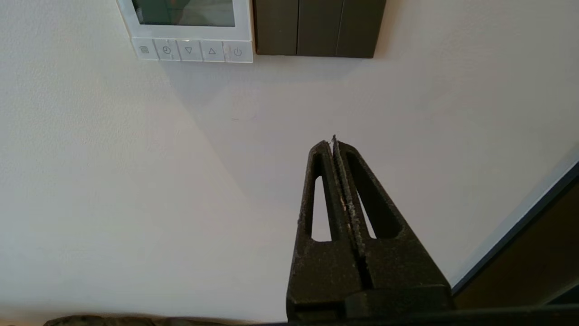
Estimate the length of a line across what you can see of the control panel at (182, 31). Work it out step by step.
Actual size ≈ 8.4 cm
Edge pixels: (128, 31), (252, 31)
Apparent size = 252 − 128 = 124 px
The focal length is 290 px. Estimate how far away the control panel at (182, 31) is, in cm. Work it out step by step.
Depth = focal length × actual size / apparent size = 290 × 8.4 / 124 = 19.6 cm
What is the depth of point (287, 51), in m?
0.210
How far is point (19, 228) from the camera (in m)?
0.401
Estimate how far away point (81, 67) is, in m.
0.244
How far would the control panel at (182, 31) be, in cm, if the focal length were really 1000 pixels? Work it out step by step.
Depth = focal length × actual size / apparent size = 1000 × 8.4 / 124 = 67.7 cm
